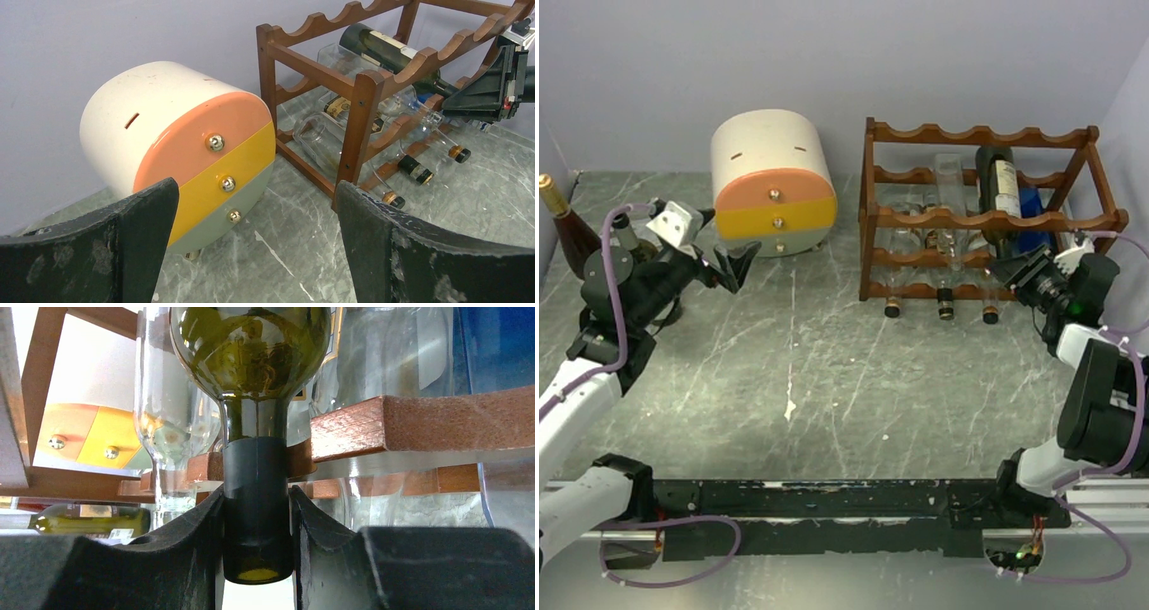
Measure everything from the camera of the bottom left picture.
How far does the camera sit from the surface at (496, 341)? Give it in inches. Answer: Estimated at 6.9 inches.
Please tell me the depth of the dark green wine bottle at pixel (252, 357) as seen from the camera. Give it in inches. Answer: That's 4.1 inches.
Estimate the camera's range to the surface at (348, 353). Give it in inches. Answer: Somewhere near 10.6 inches.
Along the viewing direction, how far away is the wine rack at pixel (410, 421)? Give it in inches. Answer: The camera is 2.9 inches from the wine rack at pixel (410, 421).
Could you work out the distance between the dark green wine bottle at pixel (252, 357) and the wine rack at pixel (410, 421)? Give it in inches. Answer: 2.4 inches
